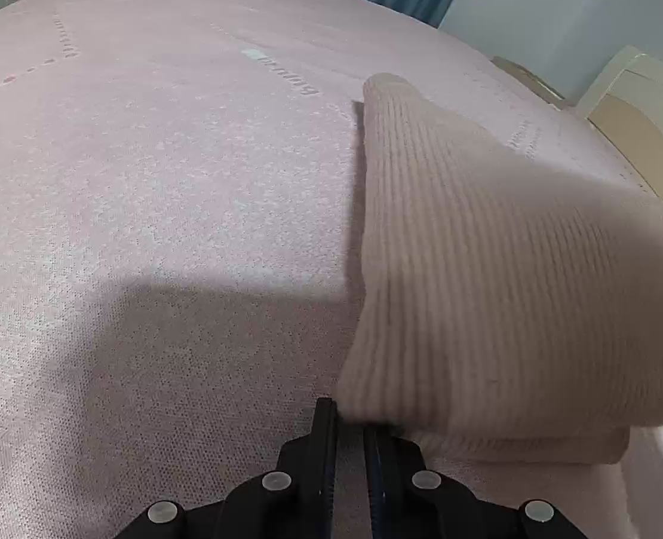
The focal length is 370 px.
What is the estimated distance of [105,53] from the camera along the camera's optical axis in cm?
29.6

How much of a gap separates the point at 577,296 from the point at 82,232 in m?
0.224

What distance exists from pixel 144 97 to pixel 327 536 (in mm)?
315

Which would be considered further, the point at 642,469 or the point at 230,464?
the point at 642,469

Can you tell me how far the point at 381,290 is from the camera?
13.5cm

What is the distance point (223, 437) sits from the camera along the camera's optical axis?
116mm

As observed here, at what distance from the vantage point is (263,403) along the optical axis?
12.9cm

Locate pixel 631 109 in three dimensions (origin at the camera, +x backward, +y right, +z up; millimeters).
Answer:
(-1132, 1333, 794)

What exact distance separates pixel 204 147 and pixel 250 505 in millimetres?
217

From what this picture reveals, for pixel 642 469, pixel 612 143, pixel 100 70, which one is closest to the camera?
pixel 642 469

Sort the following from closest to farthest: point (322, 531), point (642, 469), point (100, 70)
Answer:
point (322, 531), point (642, 469), point (100, 70)

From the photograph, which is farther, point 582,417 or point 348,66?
point 348,66

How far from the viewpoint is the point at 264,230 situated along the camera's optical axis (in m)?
0.187

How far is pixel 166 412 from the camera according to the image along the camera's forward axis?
11.5cm

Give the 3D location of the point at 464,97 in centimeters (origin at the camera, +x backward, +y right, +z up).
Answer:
(-55.8, 22.3, 30.4)

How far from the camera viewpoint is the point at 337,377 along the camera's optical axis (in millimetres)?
146

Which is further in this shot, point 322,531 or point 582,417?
point 582,417

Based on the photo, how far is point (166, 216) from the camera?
0.568 ft

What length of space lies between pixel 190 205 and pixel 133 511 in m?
0.146

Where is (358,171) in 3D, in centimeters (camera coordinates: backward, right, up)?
(-25.5, 1.9, 7.0)

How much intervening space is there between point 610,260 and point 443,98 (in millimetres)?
457

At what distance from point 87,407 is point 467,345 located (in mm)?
139

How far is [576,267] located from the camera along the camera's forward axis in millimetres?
124
